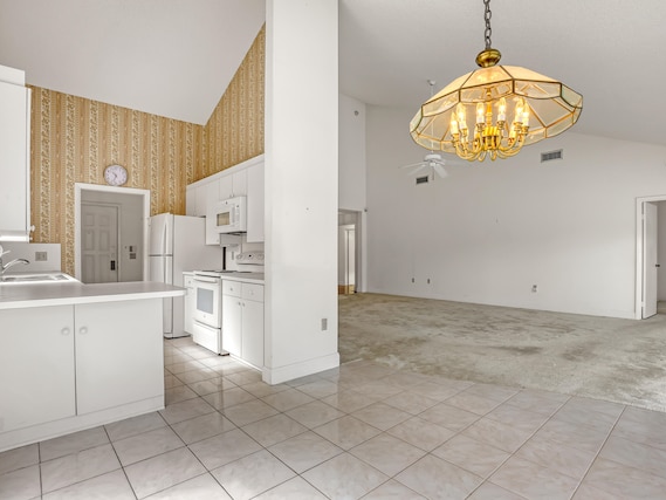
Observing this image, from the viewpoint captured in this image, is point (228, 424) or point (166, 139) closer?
point (228, 424)

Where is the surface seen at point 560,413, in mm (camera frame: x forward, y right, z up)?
(2540, 1570, -1133)

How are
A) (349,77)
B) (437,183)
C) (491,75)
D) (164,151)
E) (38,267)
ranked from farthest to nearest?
(437,183) > (349,77) > (164,151) > (38,267) > (491,75)

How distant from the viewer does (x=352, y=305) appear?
7.65m

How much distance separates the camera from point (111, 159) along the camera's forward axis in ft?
17.7

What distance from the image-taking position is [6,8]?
4.01 metres

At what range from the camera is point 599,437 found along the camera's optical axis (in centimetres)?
221

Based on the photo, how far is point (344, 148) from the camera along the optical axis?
359 inches

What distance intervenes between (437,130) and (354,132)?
20.9 feet

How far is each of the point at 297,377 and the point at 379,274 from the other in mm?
6514

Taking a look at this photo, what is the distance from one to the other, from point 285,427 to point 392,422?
699 millimetres

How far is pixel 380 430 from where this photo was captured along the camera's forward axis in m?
2.29

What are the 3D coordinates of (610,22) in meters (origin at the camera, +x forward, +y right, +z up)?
(3.02, 2.28, 1.86)

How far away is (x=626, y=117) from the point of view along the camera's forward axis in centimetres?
474

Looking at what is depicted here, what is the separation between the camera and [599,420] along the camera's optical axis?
2431 mm

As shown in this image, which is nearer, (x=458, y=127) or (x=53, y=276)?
(x=458, y=127)

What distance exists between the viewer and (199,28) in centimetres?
479

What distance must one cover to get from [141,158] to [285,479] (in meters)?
5.36

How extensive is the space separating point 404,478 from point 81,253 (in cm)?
591

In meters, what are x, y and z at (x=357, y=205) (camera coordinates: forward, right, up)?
(9.58, 0.64, 1.16)

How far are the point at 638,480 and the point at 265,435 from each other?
1.96m

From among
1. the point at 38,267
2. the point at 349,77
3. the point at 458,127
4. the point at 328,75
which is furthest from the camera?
the point at 349,77

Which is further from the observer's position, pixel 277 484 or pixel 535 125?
pixel 535 125
